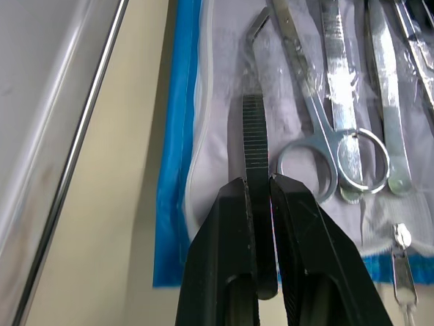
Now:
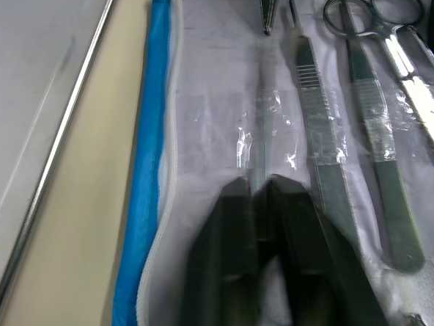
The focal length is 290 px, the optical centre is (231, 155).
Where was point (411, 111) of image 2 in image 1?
[413, 67]
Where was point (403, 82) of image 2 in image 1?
[409, 42]
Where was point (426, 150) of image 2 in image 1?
[421, 101]
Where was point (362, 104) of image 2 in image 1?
[374, 56]
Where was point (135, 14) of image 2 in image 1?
out of view
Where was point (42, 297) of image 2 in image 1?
[75, 202]
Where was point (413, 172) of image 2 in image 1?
[410, 121]
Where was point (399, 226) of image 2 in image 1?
[395, 162]
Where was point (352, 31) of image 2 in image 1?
out of view
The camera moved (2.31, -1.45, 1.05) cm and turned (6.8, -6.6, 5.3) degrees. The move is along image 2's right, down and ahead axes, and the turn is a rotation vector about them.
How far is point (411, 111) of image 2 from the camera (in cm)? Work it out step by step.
Match in image 1: (413, 67)
Lens distortion: small
With the camera's turn undone = (413, 67) rotated by (-6.8, 6.6, -5.3) degrees = (448, 79)
Disparity in x = 448 - 411 = 37 px
Pixels from centre = 448 - 231 = 217 px
Depth = (focal length × move right - pixels from centre × move ahead) / disparity = (290 × 2.31 - 217 × 1.05) / 37 = (669.9 - 227.85) / 37 = 442.05 / 37 = 11.9 cm
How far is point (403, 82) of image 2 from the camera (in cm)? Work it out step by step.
Match in image 1: (409, 42)
Lens distortion: small
With the camera's turn undone = (409, 42) rotated by (-6.8, 6.6, -5.3) degrees = (439, 55)
Disparity in x = 439 - 403 = 36 px
Pixels from centre = 439 - 231 = 208 px
Depth = (focal length × move right - pixels from centre × move ahead) / disparity = (290 × 2.31 - 208 × 1.05) / 36 = (669.9 - 218.4) / 36 = 451.5 / 36 = 12.5 cm
